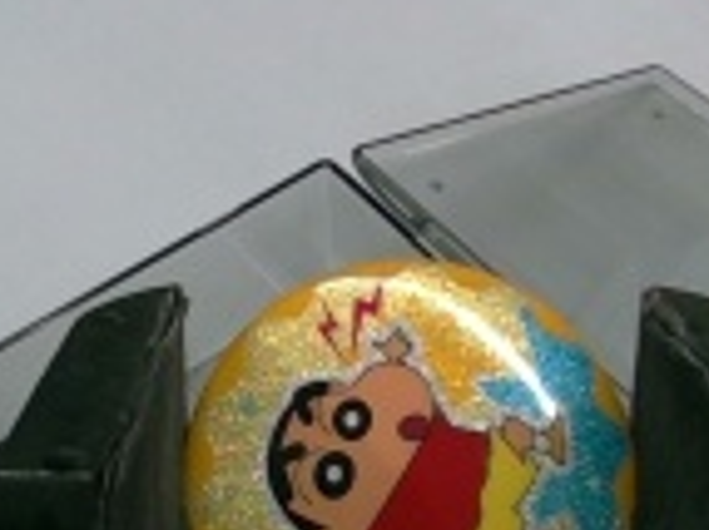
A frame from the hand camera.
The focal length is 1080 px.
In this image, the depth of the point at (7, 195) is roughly 30.5 cm.
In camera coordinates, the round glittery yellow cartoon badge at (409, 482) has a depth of 8.5 cm.
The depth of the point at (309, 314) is 9.2 cm.
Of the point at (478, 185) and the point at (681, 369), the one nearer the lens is the point at (681, 369).
